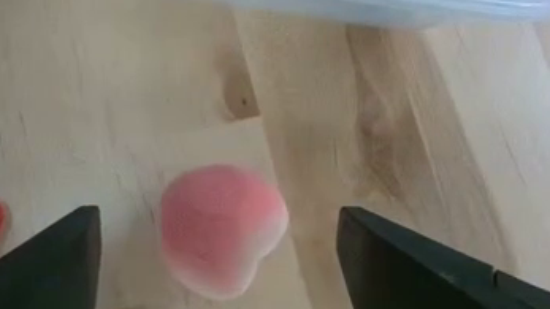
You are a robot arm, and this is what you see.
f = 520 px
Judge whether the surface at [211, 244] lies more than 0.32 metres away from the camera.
No
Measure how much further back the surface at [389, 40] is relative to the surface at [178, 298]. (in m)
The surface at [389, 40] is farther by 0.023 metres.
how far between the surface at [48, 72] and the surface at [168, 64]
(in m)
Around 0.035 metres.
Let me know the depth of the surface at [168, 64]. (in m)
Its depth is about 0.149 metres.
